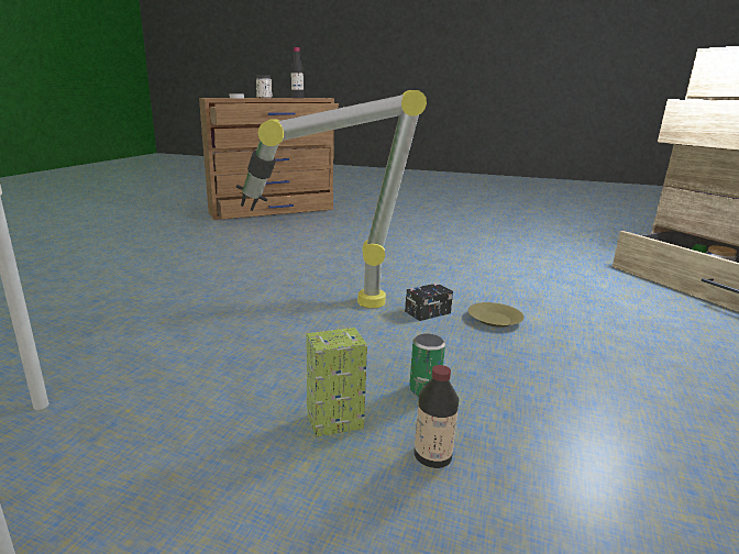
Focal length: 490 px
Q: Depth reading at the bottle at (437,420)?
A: Approximately 81.7cm
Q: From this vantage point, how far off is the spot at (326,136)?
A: Approximately 243.7cm
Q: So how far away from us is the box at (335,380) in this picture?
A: Approximately 87.6cm
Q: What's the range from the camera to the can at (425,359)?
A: Approximately 100.8cm
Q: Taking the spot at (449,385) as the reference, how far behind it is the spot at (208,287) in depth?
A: Approximately 73.5cm
